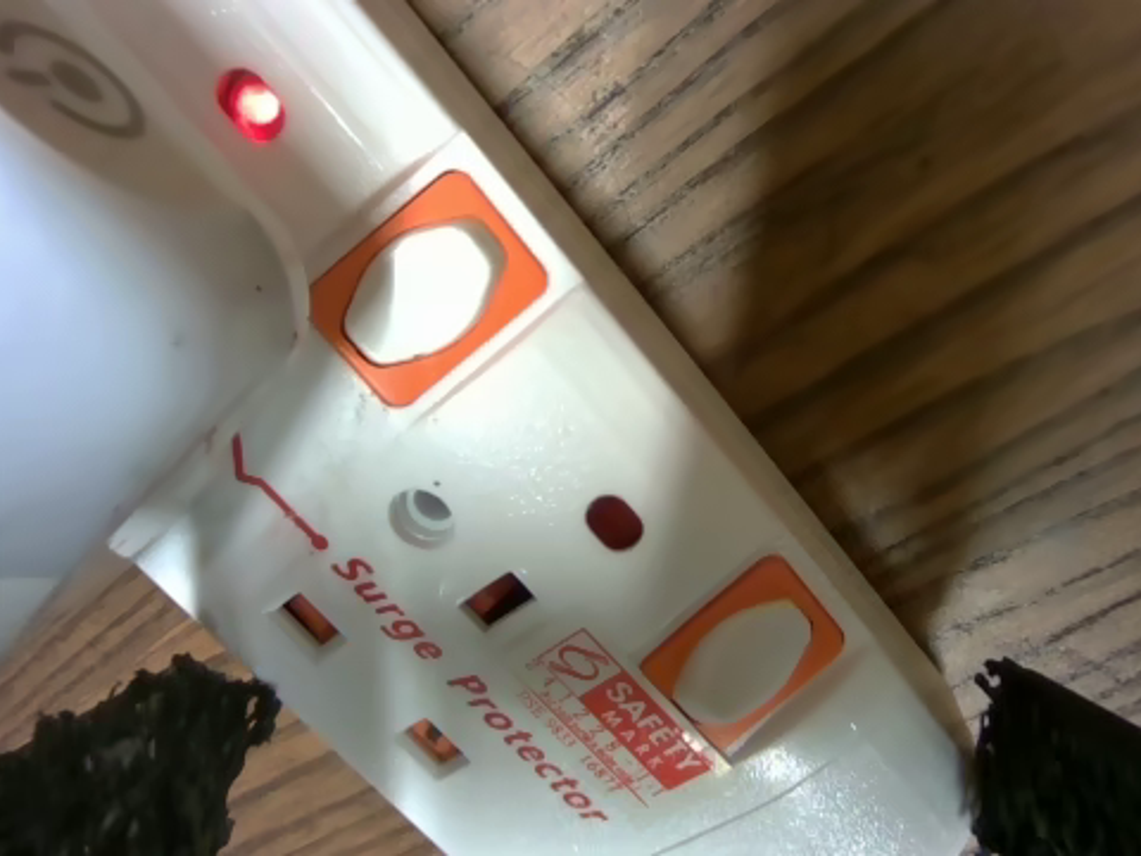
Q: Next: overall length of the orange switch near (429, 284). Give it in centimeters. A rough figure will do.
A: 2 cm
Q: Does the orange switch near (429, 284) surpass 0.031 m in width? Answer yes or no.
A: no
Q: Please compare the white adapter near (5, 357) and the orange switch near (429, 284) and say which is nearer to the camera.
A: the white adapter
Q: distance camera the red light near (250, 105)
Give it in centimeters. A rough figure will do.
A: 7 cm
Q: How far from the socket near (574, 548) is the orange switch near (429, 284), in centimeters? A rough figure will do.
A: 3 cm
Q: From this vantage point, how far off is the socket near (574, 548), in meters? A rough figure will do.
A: 0.08 m
